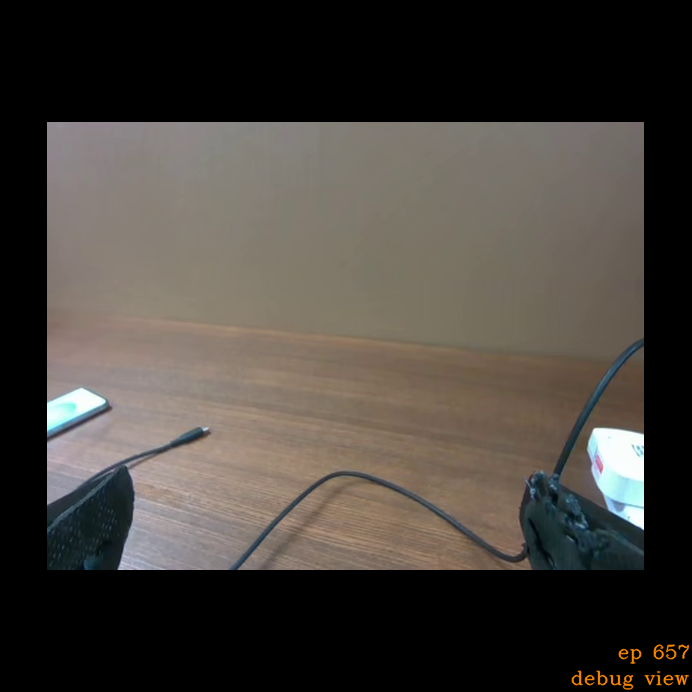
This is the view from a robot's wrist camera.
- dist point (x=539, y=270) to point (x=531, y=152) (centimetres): 15.1
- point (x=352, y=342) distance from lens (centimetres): 64.6
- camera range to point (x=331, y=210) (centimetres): 60.1
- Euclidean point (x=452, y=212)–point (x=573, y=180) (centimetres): 14.6
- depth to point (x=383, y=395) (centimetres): 49.9
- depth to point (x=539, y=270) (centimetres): 56.1
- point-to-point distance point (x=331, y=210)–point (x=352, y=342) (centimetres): 20.4
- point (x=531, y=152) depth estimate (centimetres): 50.6
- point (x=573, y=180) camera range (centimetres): 50.8
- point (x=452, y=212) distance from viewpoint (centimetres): 55.7
